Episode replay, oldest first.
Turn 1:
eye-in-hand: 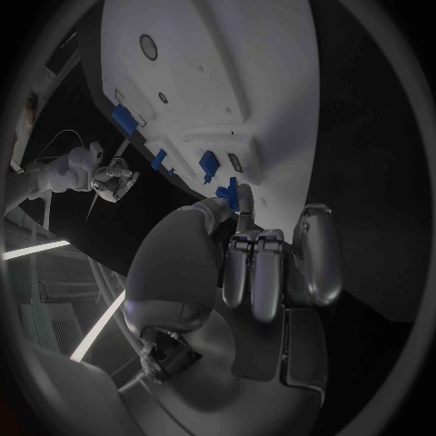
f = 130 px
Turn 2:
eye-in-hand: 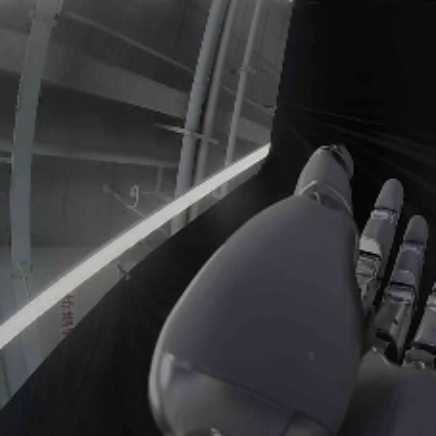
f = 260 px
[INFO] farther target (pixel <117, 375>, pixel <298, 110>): Pixel <298, 110>.
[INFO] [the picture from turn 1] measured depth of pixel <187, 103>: 9 centimeters.
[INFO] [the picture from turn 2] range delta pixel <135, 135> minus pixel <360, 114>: 133 centimeters.
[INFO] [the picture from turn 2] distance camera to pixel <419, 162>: 88 centimeters.
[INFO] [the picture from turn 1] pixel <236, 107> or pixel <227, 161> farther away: Pixel <227, 161>.
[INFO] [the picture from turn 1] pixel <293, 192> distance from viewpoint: 12 centimeters.
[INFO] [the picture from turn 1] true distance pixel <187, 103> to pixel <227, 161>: 7 centimeters.
